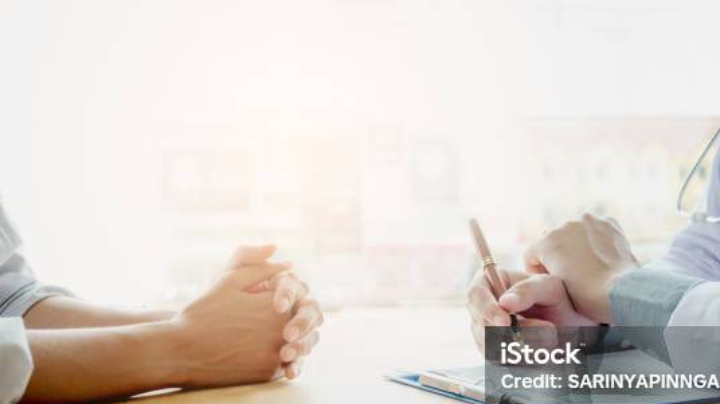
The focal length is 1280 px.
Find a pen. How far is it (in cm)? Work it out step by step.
Position in the image: (492, 271)
Edges: (470, 219), (519, 340)
Size in the image = √((519 - 470)² + (340 - 219)²) = 131 px
Physical size ≈ 12.2 cm
Depth = focal length · physical size / size in the image = 1280 · 12.2 / 131 = 119.2 cm
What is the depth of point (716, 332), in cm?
103.0
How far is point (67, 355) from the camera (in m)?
1.062
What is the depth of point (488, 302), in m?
1.171
